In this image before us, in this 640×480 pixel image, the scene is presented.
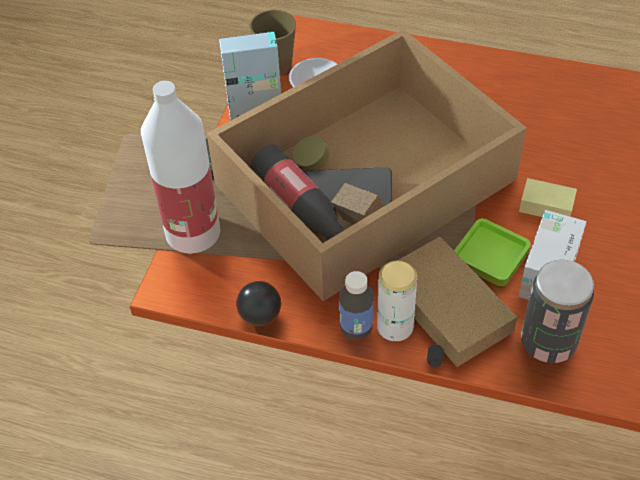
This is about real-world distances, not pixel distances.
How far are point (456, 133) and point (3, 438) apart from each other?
1.376 metres

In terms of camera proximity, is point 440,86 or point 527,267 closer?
point 527,267

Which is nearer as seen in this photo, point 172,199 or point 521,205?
point 172,199

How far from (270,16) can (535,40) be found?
1650mm

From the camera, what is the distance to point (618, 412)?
4.562 ft

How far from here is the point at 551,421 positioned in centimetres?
239.5

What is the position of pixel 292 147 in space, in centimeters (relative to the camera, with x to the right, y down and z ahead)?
(-4.7, -15.8, 171.2)

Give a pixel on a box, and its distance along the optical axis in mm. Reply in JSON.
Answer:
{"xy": [250, 71], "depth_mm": 1644}

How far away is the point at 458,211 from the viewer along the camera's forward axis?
63.07 inches

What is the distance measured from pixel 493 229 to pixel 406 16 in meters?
1.894

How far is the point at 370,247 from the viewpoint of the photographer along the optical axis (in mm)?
1500

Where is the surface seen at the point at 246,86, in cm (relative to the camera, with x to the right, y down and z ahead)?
(-12.2, -25.5, 166.8)

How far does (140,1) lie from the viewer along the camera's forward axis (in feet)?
11.218

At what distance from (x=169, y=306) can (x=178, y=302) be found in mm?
15

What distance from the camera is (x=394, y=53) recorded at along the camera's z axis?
5.656 feet

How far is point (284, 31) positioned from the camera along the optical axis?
1.825 meters

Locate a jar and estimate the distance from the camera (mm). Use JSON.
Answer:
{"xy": [557, 310], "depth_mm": 1341}

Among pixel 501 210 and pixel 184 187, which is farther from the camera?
pixel 501 210

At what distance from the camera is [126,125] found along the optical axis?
3052mm
